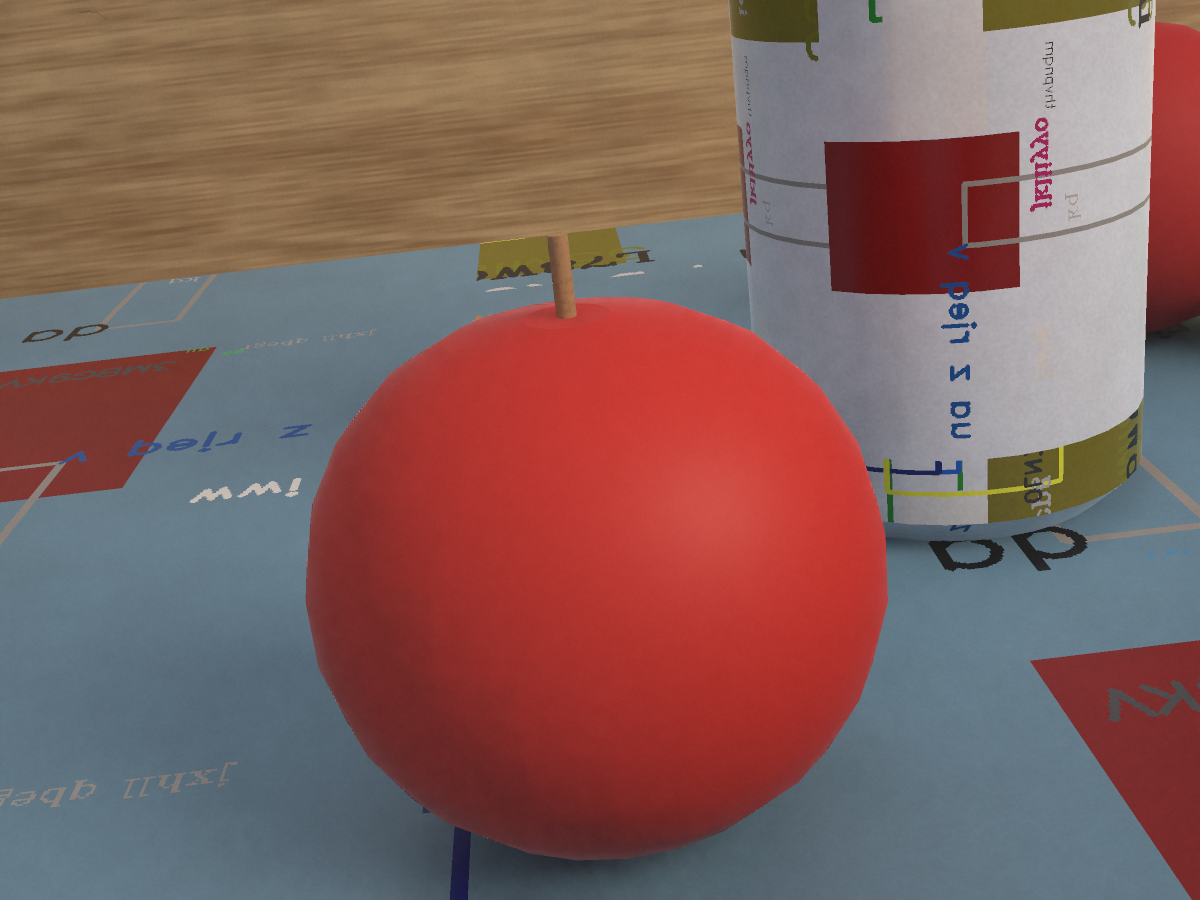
1. Give me the depth of the surface at (129, 133). Measure in m. Format: JSON
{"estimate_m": 0.627}
2. How far does the surface at (291, 219) lie from the point of view of this shot in m? Format: JSON
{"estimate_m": 0.643}
3. Q: distance between the surface at (794, 556) and the surface at (740, 389) in m? Format: JSON
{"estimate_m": 0.020}
4. What's the camera's distance to the surface at (653, 770) in m? Format: JSON
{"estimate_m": 0.159}
5. How far back from the lens is the surface at (740, 389) in m? Format: JSON
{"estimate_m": 0.166}
6. Find the depth of the surface at (701, 439). Measure in m. Format: JSON
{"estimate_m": 0.159}
